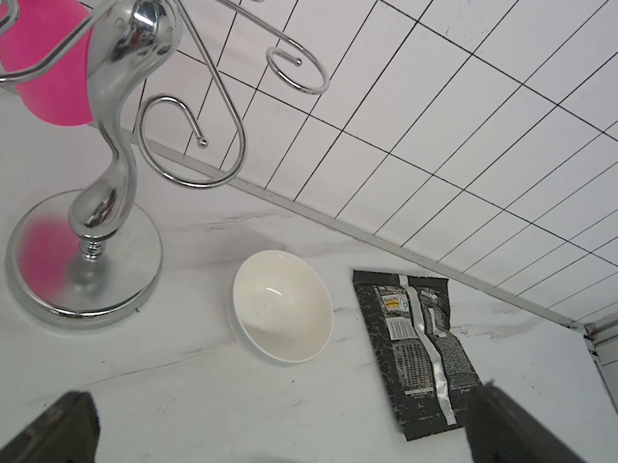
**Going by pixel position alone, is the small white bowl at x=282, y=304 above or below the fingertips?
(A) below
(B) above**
(B)

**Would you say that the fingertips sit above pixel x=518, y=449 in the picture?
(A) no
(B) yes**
(B)

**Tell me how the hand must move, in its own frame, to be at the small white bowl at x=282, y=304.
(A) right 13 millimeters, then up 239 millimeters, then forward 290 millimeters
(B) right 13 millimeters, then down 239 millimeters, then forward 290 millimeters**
(B)

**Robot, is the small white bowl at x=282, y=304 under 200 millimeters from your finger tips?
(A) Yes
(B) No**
(B)

